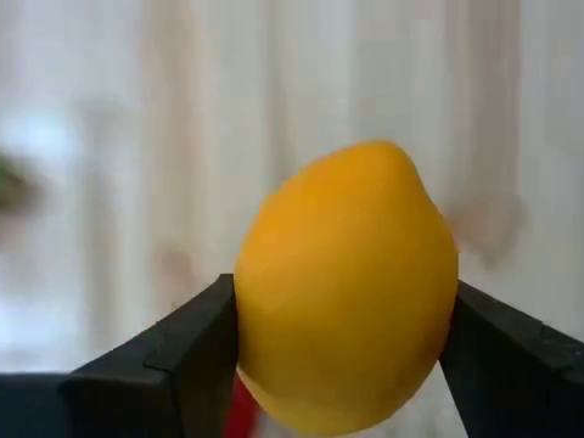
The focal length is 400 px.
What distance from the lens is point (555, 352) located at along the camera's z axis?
0.063 m

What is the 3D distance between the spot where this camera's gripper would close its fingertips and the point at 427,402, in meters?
0.132

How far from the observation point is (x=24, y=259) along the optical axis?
27.4 cm

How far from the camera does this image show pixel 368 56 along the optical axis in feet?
0.642

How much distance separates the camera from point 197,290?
0.236 meters

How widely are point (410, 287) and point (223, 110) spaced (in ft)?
0.557

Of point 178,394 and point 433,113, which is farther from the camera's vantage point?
point 433,113

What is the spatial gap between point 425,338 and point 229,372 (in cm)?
4.6

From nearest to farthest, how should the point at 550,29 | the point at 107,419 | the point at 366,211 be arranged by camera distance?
the point at 107,419 < the point at 366,211 < the point at 550,29

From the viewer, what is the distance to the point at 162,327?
0.074 m

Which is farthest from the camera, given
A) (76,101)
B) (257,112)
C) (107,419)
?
(76,101)

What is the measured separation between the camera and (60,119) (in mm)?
255

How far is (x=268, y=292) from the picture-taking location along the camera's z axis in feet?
0.284

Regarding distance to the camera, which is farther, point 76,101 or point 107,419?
point 76,101

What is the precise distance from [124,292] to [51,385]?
0.232 meters

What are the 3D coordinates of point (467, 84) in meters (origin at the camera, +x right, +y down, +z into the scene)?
(0.083, -0.063, 0.183)

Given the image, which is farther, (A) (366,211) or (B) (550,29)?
(B) (550,29)

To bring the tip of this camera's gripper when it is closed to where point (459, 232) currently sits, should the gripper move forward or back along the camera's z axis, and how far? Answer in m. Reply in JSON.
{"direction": "forward", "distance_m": 0.081}

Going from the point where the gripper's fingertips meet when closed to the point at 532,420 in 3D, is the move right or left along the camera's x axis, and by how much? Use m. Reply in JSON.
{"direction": "right", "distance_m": 0.028}

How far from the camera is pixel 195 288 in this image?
0.776 feet

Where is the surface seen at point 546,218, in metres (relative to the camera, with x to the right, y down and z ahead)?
(0.118, 0.000, 0.178)

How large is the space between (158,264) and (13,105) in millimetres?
149

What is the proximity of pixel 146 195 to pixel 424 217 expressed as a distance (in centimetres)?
19.4

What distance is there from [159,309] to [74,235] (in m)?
0.077

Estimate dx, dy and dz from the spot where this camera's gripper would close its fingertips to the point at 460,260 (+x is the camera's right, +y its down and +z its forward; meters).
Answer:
(0.070, 0.001, 0.082)

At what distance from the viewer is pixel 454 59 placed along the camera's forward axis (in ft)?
0.604

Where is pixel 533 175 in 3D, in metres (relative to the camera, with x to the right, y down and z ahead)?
(0.111, -0.020, 0.178)
